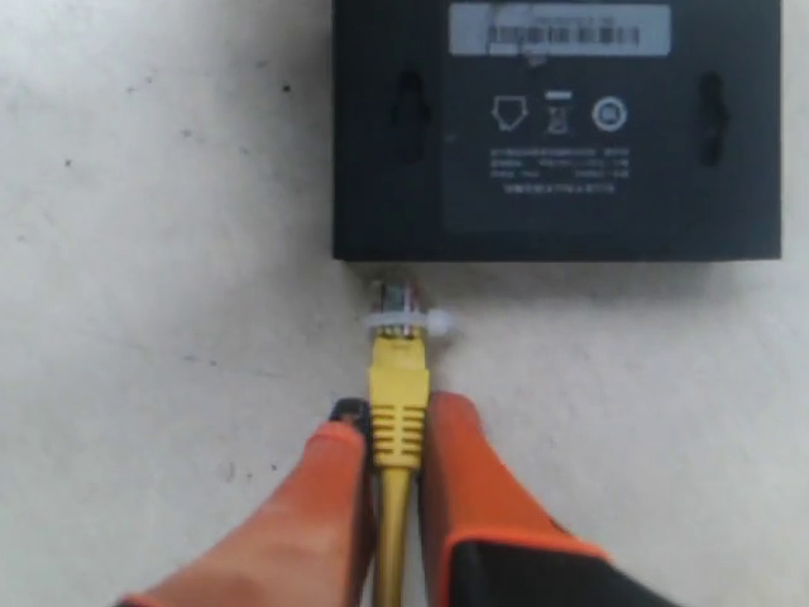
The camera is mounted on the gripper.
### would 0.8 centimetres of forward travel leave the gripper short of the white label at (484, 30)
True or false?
True

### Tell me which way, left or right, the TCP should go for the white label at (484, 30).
right

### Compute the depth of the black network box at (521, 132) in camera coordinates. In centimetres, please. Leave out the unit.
11.2

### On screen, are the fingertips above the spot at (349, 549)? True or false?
True

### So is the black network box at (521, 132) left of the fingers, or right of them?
right

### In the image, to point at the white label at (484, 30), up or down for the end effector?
up

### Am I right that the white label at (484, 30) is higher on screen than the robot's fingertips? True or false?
True

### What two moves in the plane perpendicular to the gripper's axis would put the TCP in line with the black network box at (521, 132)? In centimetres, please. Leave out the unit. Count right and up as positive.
2.2, 5.7

